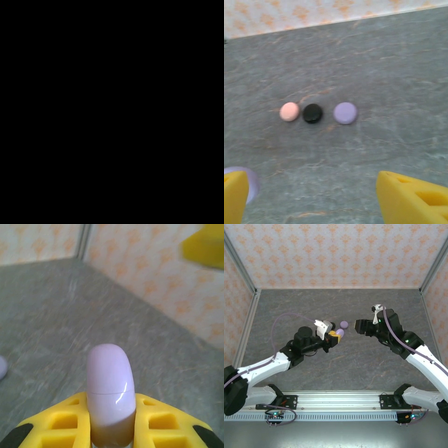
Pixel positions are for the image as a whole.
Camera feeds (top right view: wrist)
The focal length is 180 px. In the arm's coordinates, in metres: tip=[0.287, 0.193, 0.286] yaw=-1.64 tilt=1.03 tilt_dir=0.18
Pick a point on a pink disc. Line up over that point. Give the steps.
Pink disc: pixel (289, 111)
Going straight down, the gripper lands at: (374, 204)
Offset right in the image ≈ -0.162 m
Offset up in the image ≈ 0.207 m
Image right, in the arm's axes = (cos(yaw), sin(yaw)) = (cos(-1.64), sin(-1.64)) = (-0.069, -0.998)
Image up, in the arm's axes = (-sin(yaw), cos(yaw)) = (0.998, -0.069)
Move = offset right · image right + offset up · image up = -0.162 · (-0.069, -0.998) + 0.207 · (0.998, -0.069) = (0.218, 0.147) m
Goal = tip + move = (0.287, 0.193) + (0.218, 0.147) = (0.505, 0.340) m
Distance to move = √(0.218² + 0.147²) = 0.263 m
Lined up to begin with (within 0.02 m)? 0.263 ≥ 0.02, so no
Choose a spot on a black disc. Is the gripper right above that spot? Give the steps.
Black disc: pixel (312, 113)
Going straight down, the gripper lands at: (374, 204)
Offset right in the image ≈ -0.100 m
Offset up in the image ≈ 0.189 m
Image right, in the arm's axes = (cos(yaw), sin(yaw)) = (cos(-1.64), sin(-1.64)) = (-0.069, -0.998)
Image up, in the arm's axes = (-sin(yaw), cos(yaw)) = (0.998, -0.069)
Move = offset right · image right + offset up · image up = -0.100 · (-0.069, -0.998) + 0.189 · (0.998, -0.069) = (0.196, 0.087) m
Goal = tip + move = (0.287, 0.193) + (0.196, 0.087) = (0.483, 0.280) m
Distance to move = √(0.196² + 0.087²) = 0.214 m
Lined up (within 0.02 m)? 0.214 ≥ 0.02, so no
